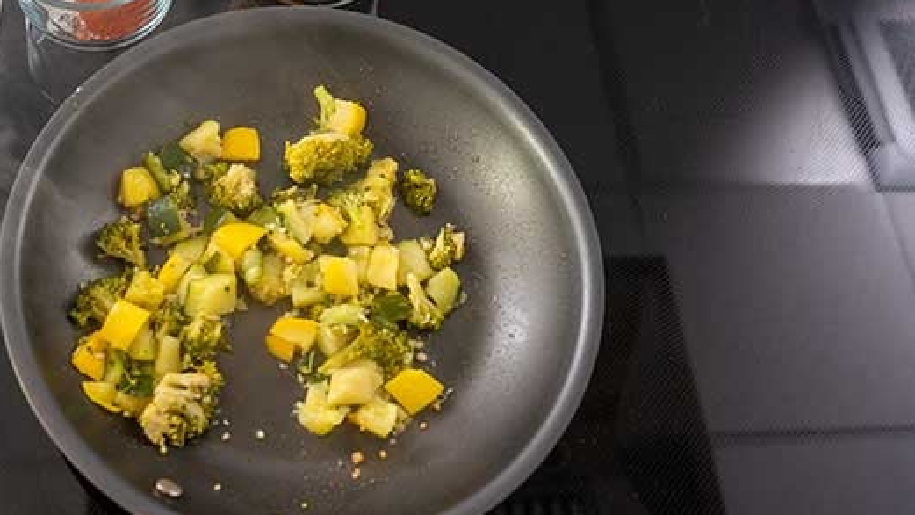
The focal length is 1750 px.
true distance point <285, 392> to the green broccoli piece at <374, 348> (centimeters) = 4.9
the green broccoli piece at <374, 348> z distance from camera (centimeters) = 79.6
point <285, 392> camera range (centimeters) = 81.2
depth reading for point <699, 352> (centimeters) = 85.9
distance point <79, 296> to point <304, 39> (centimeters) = 17.4
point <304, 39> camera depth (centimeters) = 87.2
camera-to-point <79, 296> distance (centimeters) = 80.8
